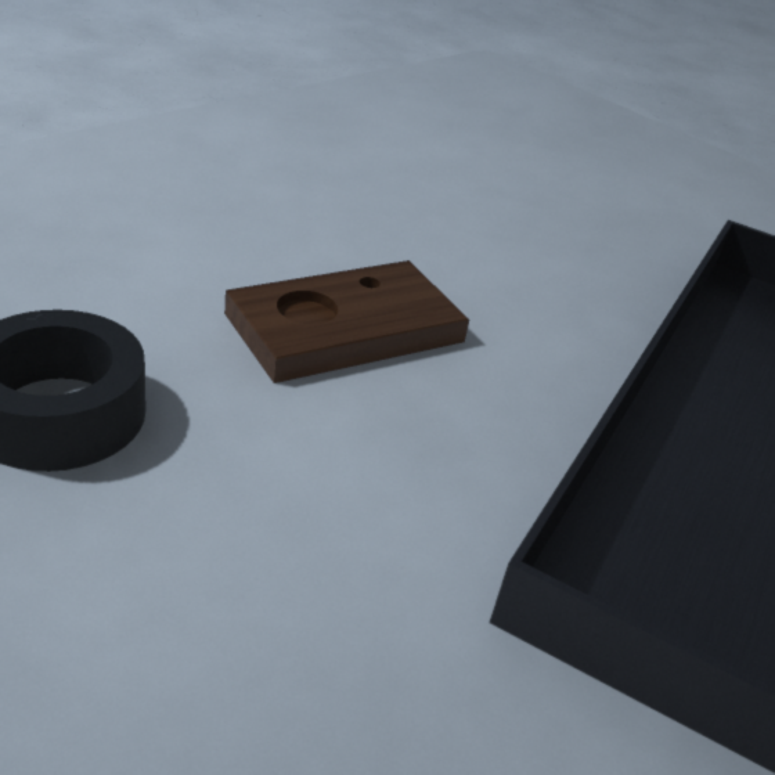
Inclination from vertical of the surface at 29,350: 0 degrees
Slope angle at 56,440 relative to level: 90 degrees
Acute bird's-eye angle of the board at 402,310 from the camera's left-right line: 30 degrees
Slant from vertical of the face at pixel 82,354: 0 degrees
